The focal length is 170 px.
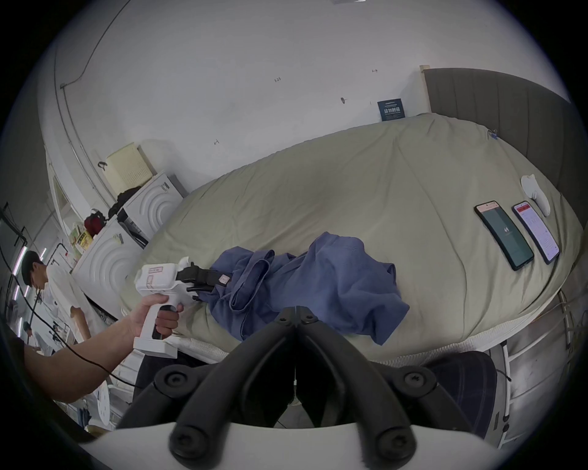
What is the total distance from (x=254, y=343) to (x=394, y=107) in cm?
135.5

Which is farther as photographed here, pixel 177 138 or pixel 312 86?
pixel 177 138

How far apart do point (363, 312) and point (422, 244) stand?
7.12 inches

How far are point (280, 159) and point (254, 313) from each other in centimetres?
83.8

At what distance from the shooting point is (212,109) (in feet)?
3.203

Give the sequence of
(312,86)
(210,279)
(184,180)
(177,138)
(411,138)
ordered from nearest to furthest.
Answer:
1. (210,279)
2. (411,138)
3. (312,86)
4. (177,138)
5. (184,180)

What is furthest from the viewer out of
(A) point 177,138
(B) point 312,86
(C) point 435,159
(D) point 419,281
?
(A) point 177,138

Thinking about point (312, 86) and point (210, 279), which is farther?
point (312, 86)

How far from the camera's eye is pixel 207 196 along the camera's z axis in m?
0.981

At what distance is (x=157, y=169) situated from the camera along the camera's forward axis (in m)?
1.366

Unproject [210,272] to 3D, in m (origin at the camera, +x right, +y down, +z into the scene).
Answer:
(-0.169, 0.076, 0.320)

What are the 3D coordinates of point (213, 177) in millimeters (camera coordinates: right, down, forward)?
(-721, -518, 1390)

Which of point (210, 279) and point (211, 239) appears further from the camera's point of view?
point (211, 239)

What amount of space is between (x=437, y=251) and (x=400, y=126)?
0.740m

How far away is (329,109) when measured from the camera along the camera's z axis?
36.45 inches

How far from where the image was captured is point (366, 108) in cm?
87.4

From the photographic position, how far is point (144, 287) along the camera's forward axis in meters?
0.262

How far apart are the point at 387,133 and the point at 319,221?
23.71 inches

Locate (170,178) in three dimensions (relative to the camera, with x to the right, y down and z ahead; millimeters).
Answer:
(-1285, -583, 1445)

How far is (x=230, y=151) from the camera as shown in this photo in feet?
3.967

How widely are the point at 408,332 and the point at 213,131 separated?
5.006 ft

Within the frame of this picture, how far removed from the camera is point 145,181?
1.224 meters

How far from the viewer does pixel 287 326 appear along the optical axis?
8.3 cm
